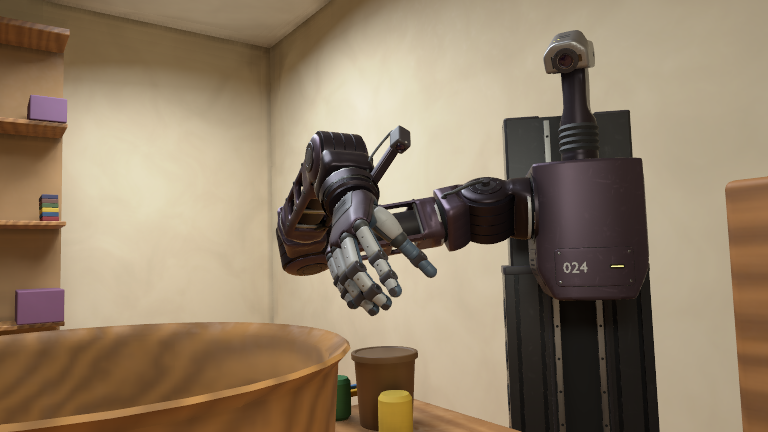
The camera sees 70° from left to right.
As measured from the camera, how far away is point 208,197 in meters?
4.183

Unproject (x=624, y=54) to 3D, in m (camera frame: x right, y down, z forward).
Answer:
(0.870, -0.584, 2.003)

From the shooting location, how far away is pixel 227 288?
421.4 centimetres

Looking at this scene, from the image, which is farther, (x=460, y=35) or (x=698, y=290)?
(x=460, y=35)

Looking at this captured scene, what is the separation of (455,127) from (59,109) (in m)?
2.233

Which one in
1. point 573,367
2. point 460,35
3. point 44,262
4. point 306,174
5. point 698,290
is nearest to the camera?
point 306,174

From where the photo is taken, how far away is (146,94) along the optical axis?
3979 mm

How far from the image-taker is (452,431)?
73.4 cm

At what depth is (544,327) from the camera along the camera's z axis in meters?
1.044

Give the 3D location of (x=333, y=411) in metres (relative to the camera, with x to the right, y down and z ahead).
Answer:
(-0.039, 0.152, 0.431)

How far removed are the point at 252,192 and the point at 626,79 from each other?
3.082m

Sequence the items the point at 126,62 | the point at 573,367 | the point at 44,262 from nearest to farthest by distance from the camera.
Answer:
the point at 573,367, the point at 44,262, the point at 126,62

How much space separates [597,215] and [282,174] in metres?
3.656

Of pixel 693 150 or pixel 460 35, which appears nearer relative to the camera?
pixel 693 150

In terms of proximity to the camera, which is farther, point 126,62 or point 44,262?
point 126,62

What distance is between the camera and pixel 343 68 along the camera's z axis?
360.8 cm

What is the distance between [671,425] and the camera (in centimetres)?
184.0

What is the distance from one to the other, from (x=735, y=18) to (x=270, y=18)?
3.105 metres

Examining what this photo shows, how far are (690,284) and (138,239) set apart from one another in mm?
3417

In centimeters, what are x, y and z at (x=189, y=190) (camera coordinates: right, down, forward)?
(-144.2, -18.9, 410.4)

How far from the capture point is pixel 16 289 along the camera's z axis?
10.609ft

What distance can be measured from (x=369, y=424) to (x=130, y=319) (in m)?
3.535

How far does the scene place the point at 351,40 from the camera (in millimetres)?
3534
